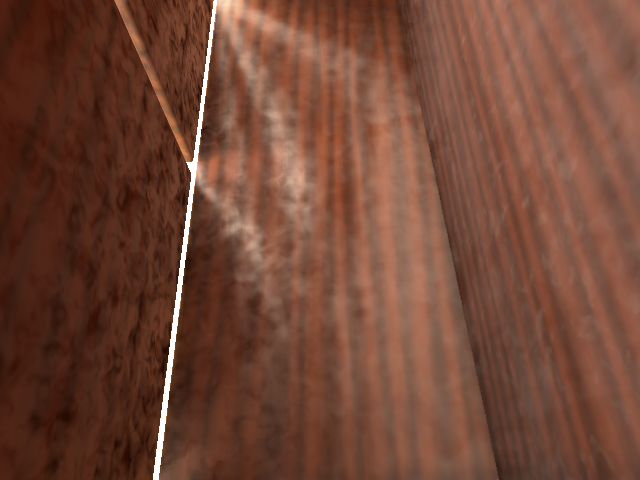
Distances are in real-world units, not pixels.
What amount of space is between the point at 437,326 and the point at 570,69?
486mm

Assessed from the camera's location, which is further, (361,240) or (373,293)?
(361,240)

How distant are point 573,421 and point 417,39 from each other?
927 millimetres

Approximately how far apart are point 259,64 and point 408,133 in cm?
44.7

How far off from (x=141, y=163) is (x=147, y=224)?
3.89 inches

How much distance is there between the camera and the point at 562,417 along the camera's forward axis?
49.2 centimetres

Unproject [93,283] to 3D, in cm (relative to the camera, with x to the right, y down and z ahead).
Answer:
(-27.8, 5.3, 51.9)

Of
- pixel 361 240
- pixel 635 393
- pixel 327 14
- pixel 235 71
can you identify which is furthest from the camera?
pixel 327 14

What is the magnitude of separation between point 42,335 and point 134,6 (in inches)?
21.03

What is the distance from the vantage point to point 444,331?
2.586 ft

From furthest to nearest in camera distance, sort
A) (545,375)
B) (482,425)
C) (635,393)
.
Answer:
(482,425) → (545,375) → (635,393)

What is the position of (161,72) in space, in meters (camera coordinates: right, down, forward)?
(-0.296, -0.313, 0.790)

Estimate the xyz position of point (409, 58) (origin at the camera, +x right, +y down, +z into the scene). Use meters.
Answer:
(0.242, -0.490, 1.143)

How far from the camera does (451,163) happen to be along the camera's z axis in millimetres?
846

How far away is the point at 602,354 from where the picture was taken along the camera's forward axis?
1.375ft

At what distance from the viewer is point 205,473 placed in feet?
2.231

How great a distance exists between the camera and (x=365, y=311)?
0.807m

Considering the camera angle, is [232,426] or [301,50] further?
[301,50]

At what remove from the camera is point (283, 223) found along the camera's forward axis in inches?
35.43

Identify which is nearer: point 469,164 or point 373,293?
point 469,164

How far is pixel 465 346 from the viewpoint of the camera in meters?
0.775

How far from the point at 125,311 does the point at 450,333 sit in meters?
0.555

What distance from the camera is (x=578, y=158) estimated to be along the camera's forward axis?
1.460 feet
